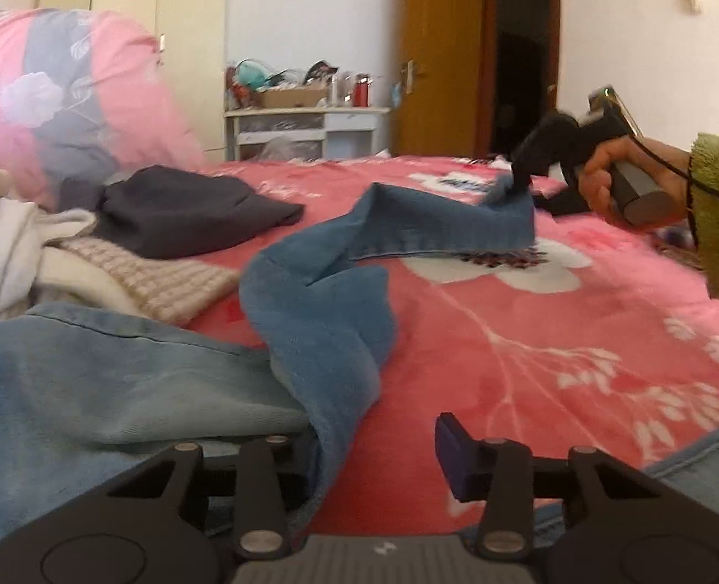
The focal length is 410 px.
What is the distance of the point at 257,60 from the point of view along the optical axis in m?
2.10

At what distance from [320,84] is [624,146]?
6.928 feet

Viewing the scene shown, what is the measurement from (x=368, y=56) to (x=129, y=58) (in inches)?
80.18

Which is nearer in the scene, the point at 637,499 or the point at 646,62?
the point at 637,499

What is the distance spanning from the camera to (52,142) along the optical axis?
50.5 centimetres

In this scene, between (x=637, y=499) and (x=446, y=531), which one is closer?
(x=637, y=499)

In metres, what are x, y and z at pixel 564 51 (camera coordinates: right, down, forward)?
(1.043, -1.299, 1.716)

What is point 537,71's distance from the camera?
250.0 cm

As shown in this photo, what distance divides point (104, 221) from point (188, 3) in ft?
6.10

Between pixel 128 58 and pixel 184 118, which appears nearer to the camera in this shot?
pixel 128 58

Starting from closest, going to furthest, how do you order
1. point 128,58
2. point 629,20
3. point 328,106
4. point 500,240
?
1. point 500,240
2. point 128,58
3. point 629,20
4. point 328,106

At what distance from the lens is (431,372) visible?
254 millimetres

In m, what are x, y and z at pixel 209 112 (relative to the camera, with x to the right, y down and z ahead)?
(-0.745, -0.897, 1.829)

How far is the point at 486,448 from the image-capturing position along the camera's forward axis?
9.8 centimetres

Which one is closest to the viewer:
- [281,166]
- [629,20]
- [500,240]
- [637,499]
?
[637,499]

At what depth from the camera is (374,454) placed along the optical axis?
0.613ft

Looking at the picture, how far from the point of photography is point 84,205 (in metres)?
0.45

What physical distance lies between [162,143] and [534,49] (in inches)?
109.92

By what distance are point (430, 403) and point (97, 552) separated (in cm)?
19.4

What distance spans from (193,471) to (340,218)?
13.30 inches

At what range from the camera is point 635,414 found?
196 millimetres

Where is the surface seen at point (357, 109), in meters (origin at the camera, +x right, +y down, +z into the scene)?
(-0.021, -0.972, 2.054)

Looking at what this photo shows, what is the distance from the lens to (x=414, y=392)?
0.23 metres
